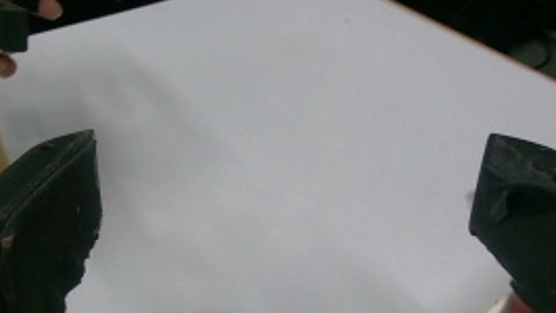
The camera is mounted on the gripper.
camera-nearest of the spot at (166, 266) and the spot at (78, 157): the spot at (78, 157)
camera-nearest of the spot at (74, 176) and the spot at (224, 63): the spot at (74, 176)
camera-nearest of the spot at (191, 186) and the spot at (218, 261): the spot at (218, 261)
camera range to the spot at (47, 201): 70 millimeters
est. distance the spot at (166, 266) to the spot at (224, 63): 254 millimeters
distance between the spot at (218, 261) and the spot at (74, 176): 241 millimeters
